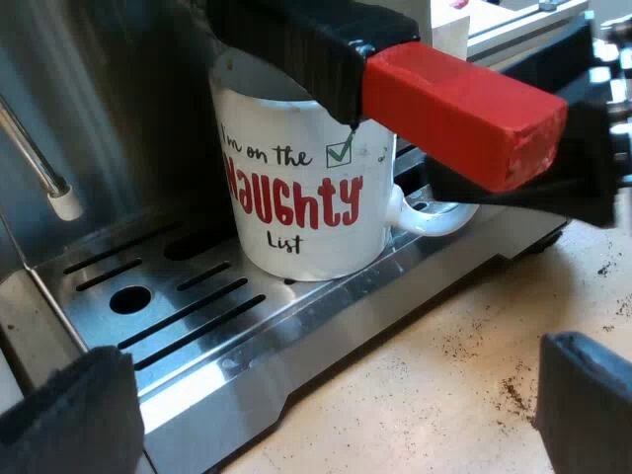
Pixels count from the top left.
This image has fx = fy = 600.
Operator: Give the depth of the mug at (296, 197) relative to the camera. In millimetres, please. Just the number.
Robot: 253
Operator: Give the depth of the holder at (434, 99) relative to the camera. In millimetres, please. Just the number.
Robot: 135
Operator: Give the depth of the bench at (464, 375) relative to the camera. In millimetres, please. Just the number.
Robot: 312
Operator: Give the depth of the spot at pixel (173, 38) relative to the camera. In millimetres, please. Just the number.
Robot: 294
